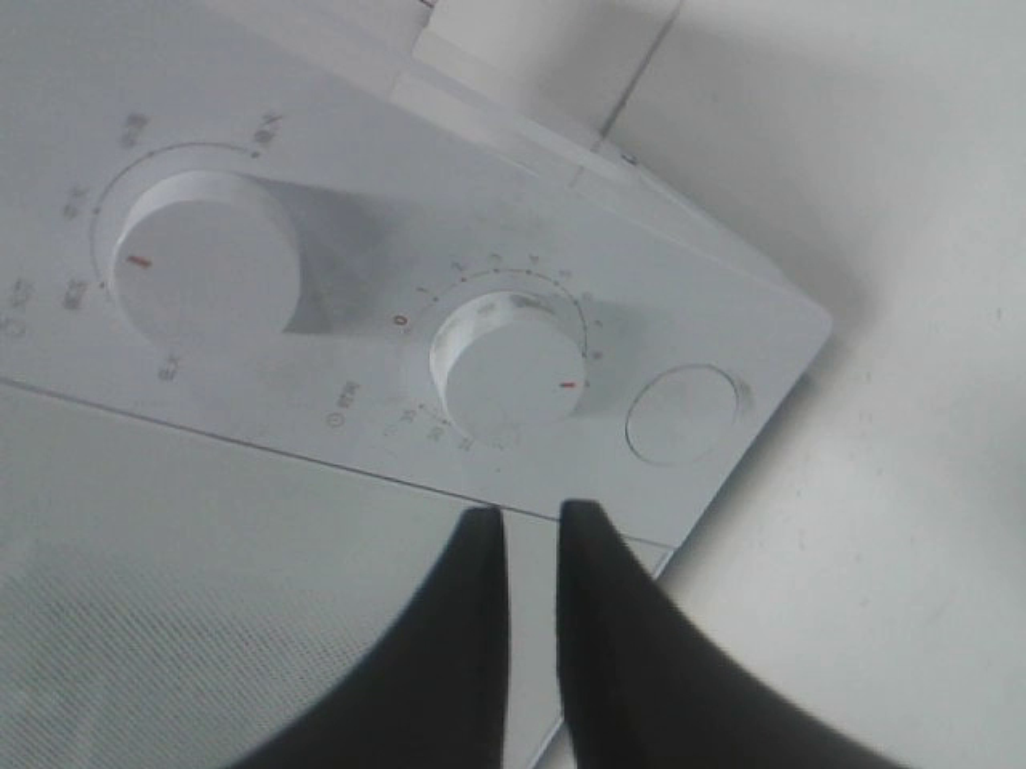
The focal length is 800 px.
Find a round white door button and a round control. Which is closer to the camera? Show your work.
Round white door button: at (685, 409), depth: about 23.7 cm
Round control: at (507, 364), depth: about 19.5 cm
Compare the depths: 19.5 < 23.7
Closer to the camera: round control
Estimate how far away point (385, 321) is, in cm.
19.8
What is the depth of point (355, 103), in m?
0.172
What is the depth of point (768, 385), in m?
0.240
